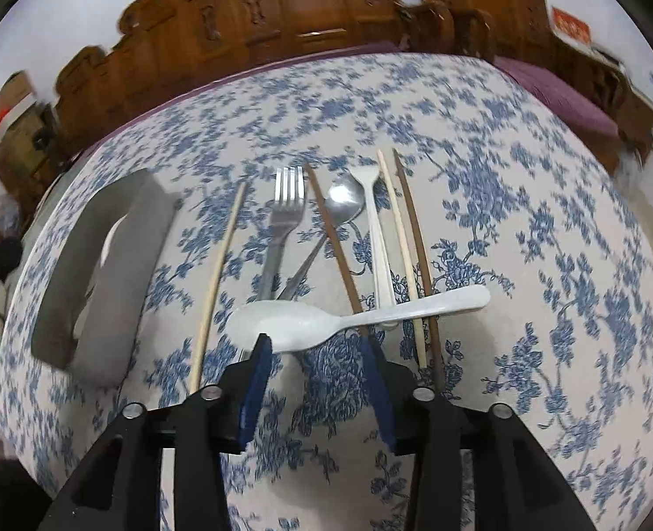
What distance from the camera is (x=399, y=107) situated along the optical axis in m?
0.29

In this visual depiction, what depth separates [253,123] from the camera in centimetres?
32.6

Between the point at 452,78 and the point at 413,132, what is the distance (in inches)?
9.24

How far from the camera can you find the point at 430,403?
7.0 cm

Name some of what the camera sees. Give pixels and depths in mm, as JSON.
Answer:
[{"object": "white plastic spoon", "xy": [301, 319], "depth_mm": 157}, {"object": "metal spoon", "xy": [341, 203], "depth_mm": 207}, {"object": "metal fork", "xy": [282, 225], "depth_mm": 211}]

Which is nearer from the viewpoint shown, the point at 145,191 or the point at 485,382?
the point at 485,382

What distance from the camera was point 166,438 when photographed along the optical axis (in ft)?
0.19

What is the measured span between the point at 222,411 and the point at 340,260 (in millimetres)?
130

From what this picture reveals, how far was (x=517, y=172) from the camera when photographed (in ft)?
0.67

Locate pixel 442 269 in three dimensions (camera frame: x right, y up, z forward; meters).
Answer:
(0.077, -0.002, 0.167)

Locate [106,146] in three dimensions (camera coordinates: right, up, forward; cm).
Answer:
(-61.2, 34.5, 51.4)

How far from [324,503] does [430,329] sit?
117mm

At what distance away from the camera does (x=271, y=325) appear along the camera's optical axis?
0.16 meters

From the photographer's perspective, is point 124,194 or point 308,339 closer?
point 308,339

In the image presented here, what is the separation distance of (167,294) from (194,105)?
0.48 meters

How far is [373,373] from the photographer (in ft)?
0.32

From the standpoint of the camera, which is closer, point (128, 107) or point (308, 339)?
point (308, 339)

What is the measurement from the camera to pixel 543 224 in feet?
0.56
